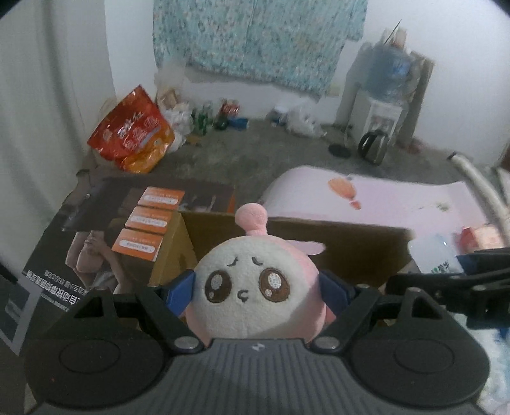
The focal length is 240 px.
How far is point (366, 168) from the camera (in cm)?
136.0
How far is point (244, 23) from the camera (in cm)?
111.4
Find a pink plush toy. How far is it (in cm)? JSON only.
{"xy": [256, 287], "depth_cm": 12.1}
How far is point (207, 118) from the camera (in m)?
1.502
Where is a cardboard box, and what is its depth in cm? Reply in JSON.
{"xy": [350, 245], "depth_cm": 28.4}
